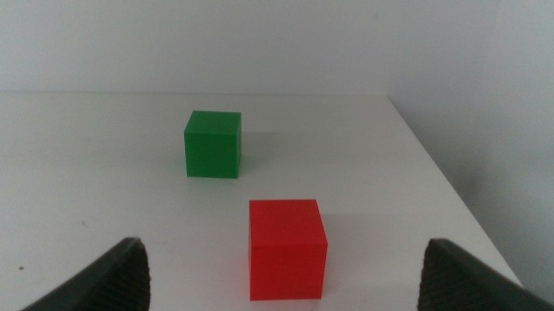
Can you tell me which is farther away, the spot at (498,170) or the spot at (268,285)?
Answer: The spot at (498,170).
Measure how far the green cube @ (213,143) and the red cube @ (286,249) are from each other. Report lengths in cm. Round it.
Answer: 17 cm.
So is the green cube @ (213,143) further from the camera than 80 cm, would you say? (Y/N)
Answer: N.
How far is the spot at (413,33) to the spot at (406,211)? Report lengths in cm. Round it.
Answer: 30 cm.
